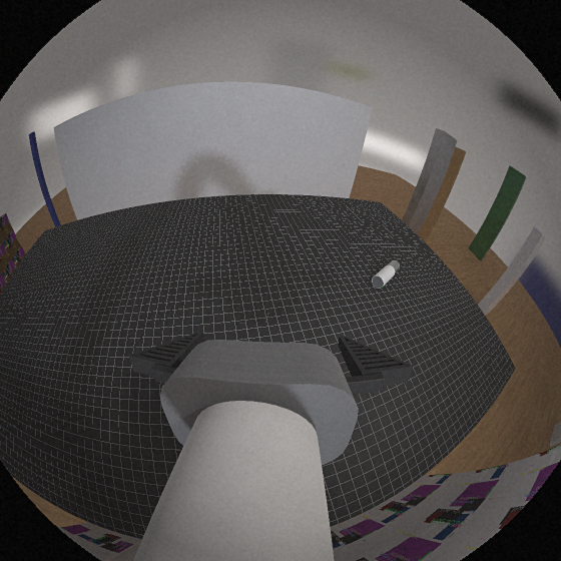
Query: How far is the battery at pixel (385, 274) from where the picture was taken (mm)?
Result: 284mm
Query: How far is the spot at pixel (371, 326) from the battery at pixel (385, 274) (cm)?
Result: 8.9cm
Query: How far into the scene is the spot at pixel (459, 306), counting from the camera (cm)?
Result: 28.6cm
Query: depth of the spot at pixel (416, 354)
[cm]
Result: 21.5cm
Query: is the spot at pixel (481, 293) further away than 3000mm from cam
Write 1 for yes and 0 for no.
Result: 0
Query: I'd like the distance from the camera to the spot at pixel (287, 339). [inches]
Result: 8.6in
